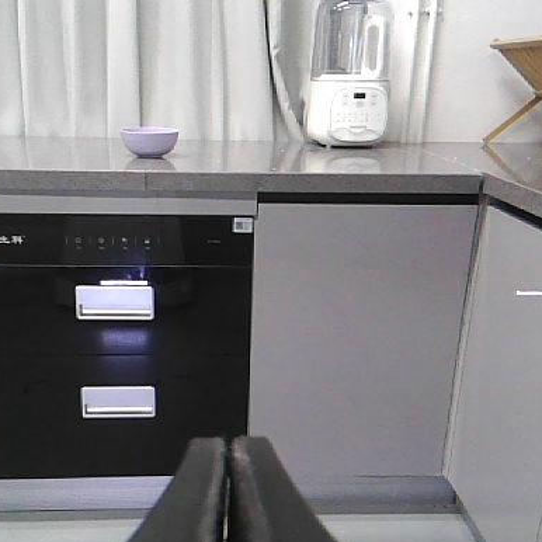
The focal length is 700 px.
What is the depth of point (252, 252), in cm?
137.4
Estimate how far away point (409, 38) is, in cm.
176.3
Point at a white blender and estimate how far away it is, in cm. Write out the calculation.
Location: (348, 80)
Endpoints: (311, 70), (387, 74)
Size in the image = √((387 - 311)² + (74 - 70)²) = 76 px
Physical size ≈ 18.0 cm
Depth = focal length × physical size / size in the image = 700 × 18.0 / 76 = 165.8 cm
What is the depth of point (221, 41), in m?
1.75
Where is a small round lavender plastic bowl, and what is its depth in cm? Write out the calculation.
Location: (149, 141)
Endpoints: (124, 141), (176, 141)
Size in the image = 176 - 124 = 52 px
Physical size ≈ 11.2 cm
Depth = focal length × physical size / size in the image = 700 × 11.2 / 52 = 150.8 cm
